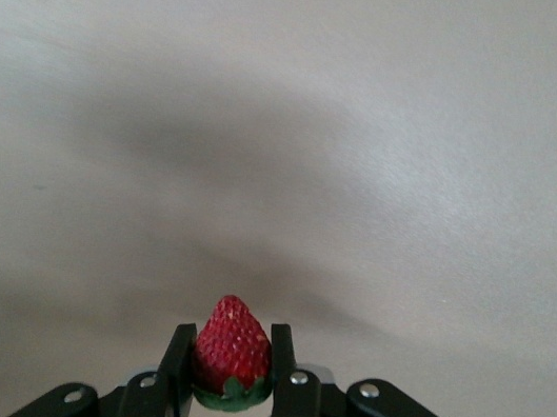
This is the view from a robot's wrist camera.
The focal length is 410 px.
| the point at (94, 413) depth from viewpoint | 10.8 centimeters. |
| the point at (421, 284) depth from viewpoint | 19.8 centimeters. |
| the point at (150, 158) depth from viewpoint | 19.4 centimeters. |
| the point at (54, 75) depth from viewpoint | 18.9 centimeters. |
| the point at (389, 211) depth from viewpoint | 19.4 centimeters. |
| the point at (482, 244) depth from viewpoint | 19.4 centimeters. |
